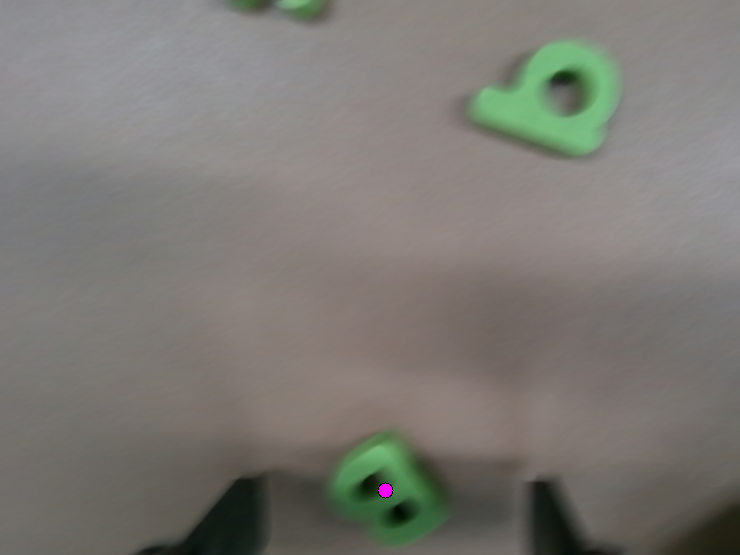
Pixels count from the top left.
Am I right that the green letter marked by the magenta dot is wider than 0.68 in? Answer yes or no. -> Yes
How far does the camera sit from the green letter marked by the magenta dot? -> Around 5.9 in
